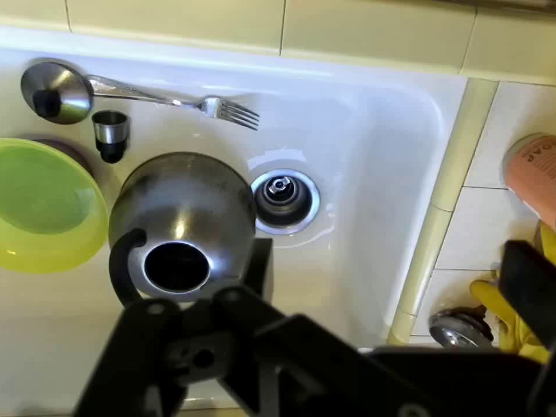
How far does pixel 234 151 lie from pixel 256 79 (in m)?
0.105

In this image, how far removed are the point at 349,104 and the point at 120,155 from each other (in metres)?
0.298

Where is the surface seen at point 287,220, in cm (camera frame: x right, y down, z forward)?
(1.5, 1.8, 64.7)

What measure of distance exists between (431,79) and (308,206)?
300mm

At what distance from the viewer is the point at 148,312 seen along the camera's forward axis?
0.348 ft

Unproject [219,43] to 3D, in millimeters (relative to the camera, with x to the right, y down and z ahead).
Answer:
(-46, -131, 343)

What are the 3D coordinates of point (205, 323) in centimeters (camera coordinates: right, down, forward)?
(-1.9, 3.0, 11.3)

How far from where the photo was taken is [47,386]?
589 mm

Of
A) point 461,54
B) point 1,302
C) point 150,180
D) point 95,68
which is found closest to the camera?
point 461,54

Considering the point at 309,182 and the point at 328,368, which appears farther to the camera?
the point at 309,182

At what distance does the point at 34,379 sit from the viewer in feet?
1.951

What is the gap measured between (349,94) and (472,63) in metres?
0.198

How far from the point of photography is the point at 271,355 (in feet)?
0.297

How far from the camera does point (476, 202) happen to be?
43.5 centimetres

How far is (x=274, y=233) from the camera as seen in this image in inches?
25.69

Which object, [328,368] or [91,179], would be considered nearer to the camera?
[328,368]

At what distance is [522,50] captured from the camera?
1.158 ft

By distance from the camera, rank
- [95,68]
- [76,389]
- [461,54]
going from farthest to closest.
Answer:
1. [76,389]
2. [95,68]
3. [461,54]

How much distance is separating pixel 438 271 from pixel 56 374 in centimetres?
52.6

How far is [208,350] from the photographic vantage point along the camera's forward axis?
114 mm

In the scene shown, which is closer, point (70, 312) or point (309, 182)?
point (309, 182)

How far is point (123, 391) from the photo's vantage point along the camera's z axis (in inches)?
3.27

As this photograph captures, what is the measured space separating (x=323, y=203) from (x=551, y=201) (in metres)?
0.330
